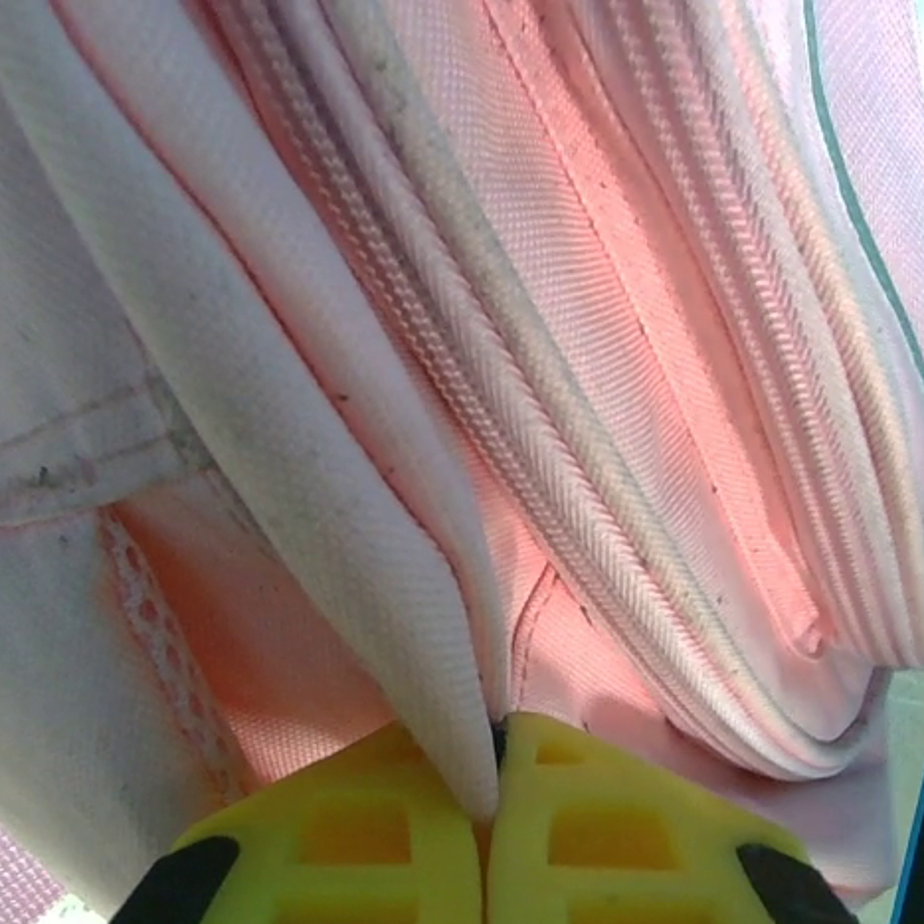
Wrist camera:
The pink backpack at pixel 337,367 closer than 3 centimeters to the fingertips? No.
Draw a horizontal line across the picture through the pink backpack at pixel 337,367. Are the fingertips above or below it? Below.
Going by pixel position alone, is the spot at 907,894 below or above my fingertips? Below.
